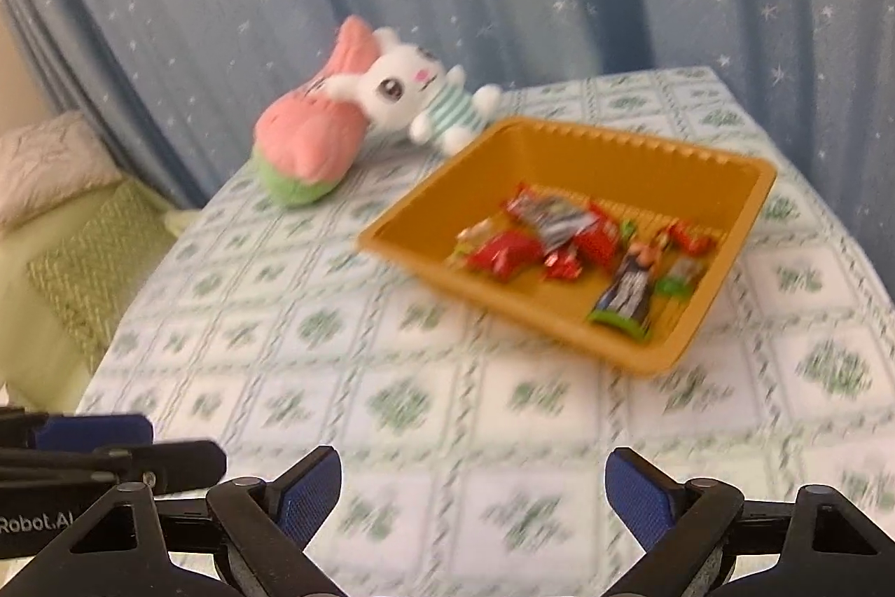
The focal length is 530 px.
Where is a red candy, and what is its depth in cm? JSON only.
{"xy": [508, 251], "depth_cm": 39.9}
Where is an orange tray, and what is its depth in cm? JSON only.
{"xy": [651, 181], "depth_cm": 40.9}
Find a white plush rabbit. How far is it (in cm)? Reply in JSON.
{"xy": [406, 87], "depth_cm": 54.4}
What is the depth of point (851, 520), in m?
0.07
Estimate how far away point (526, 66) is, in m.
0.73
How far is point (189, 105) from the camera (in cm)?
112.6
